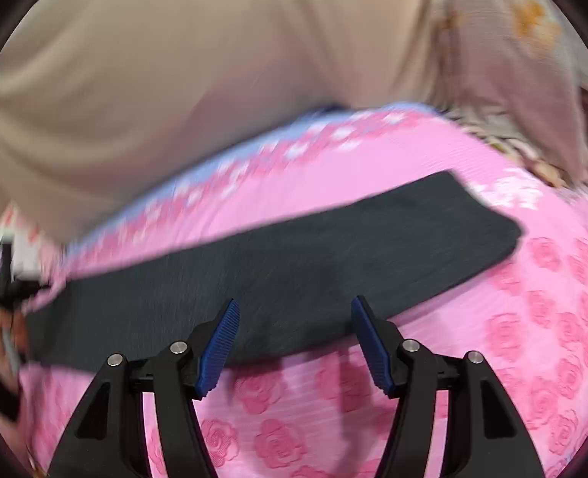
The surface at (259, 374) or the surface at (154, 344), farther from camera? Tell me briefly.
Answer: Probably the surface at (154, 344).
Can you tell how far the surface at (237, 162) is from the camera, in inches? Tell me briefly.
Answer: 16.5 inches.
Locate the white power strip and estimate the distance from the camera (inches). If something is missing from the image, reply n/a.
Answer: n/a
